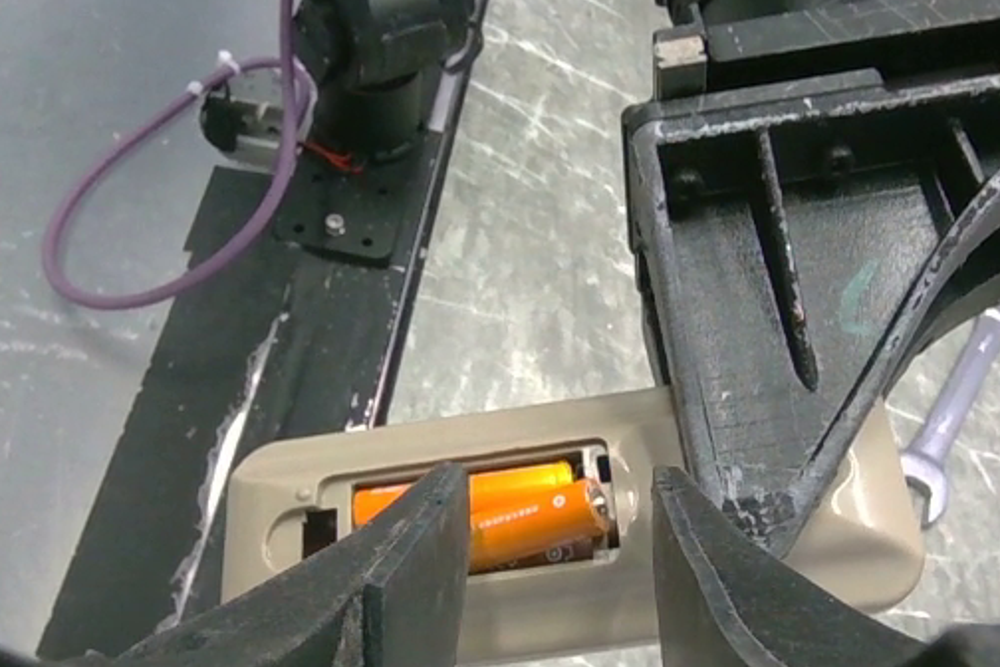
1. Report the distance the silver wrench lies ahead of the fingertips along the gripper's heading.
8.5 in
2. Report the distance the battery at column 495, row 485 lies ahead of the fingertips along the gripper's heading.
0.3 in
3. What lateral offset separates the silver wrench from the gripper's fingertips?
right: 8.3 in
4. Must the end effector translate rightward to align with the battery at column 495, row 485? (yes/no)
no
